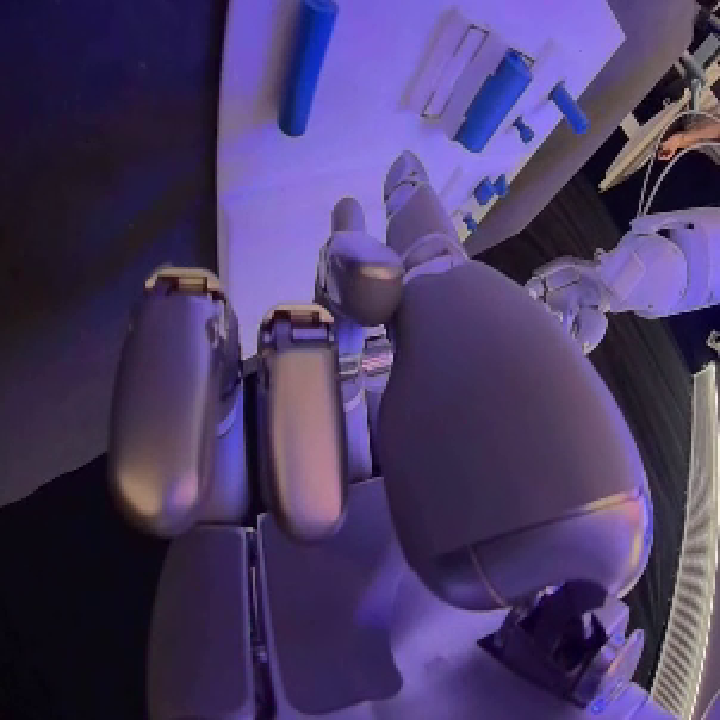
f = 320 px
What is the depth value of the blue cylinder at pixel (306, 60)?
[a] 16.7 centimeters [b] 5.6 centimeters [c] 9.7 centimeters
c
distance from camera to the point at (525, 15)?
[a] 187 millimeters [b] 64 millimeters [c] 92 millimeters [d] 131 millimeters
d
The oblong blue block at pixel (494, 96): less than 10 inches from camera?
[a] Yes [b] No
a
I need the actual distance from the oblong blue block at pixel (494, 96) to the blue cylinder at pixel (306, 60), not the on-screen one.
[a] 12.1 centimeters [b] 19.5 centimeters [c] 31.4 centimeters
a
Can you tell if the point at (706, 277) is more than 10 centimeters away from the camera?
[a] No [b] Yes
b
